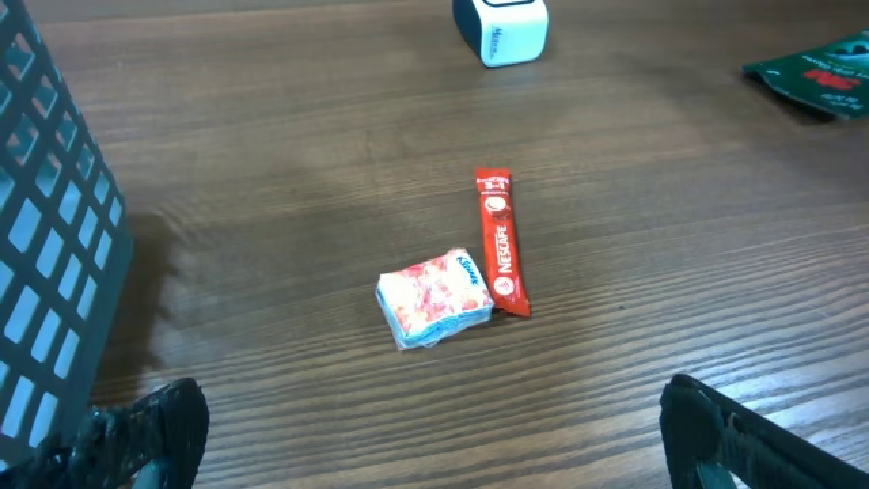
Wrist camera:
If pixel rows were numbered from the bottom of the photo upward, which of the red-and-white packet at column 493, row 177 or the package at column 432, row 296 would sit on a lower-numbered row?
the package

Calling sorted(objects, key=lambda o: o.y) on pixel coordinates with y pointing down, which is first, the red-and-white packet at column 493, row 177 or the package?
the red-and-white packet

